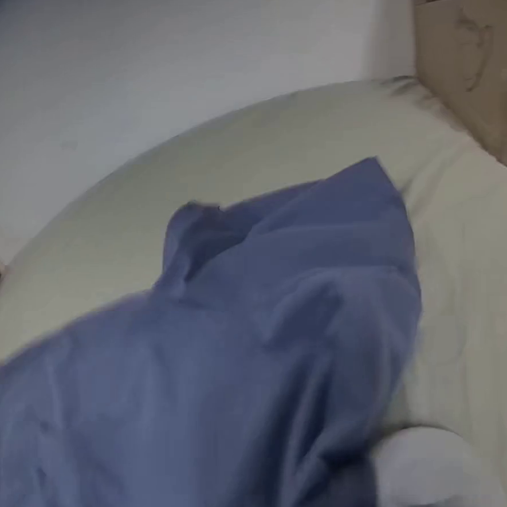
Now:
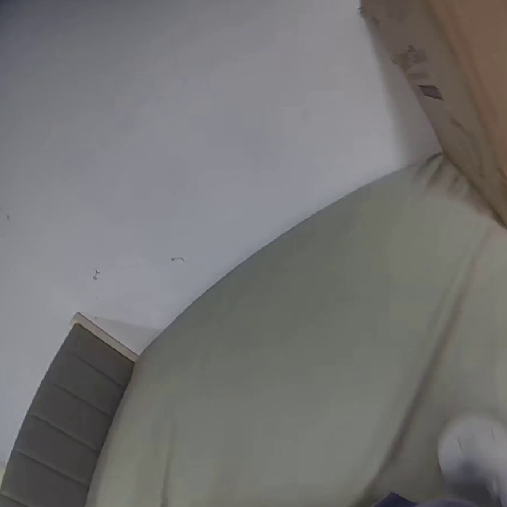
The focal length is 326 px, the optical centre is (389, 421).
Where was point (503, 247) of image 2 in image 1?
[485, 167]
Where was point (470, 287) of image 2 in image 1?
[429, 199]
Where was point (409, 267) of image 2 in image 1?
[337, 162]
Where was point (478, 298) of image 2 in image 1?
[440, 215]
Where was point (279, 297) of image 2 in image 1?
[153, 191]
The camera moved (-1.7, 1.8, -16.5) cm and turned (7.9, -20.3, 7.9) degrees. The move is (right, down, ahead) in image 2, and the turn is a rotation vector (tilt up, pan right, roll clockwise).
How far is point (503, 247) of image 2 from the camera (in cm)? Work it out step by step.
Match in image 1: (485, 167)
Lens distortion: too large to triangulate
Depth by eye ≈ 39.5 cm
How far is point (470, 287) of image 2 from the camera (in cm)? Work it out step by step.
Match in image 1: (429, 199)
Lens distortion: too large to triangulate
Depth by eye ≈ 38.4 cm
